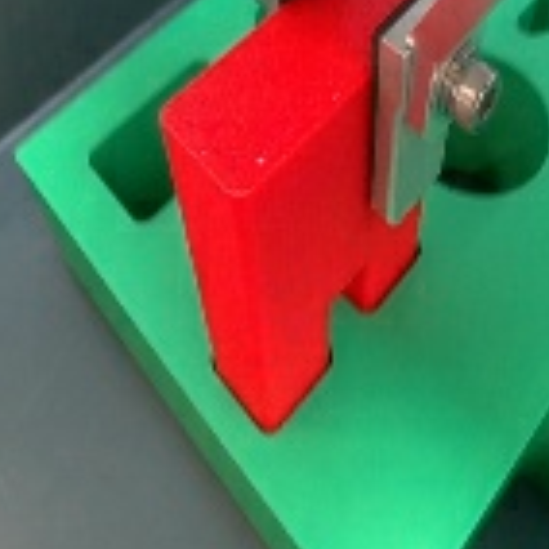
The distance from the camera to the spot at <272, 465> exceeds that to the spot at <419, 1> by 0.045 m.
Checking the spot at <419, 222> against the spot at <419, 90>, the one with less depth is the spot at <419, 90>.
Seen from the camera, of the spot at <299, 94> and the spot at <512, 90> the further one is the spot at <512, 90>.
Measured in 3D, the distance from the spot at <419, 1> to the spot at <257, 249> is 0.050 m.
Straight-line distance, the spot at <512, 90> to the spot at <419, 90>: 0.123 m.
